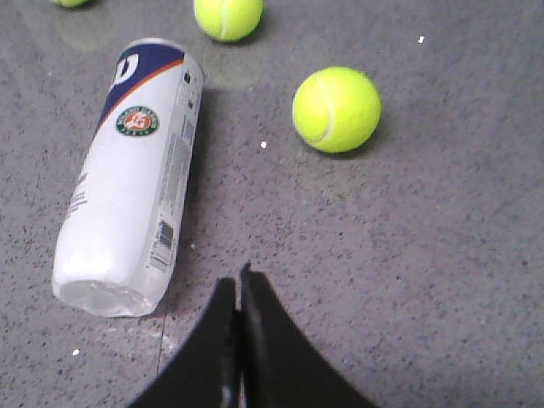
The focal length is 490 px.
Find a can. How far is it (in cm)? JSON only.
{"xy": [117, 244], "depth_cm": 28.1}
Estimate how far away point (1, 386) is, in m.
0.303
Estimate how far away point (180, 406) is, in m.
0.066
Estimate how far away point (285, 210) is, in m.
0.366
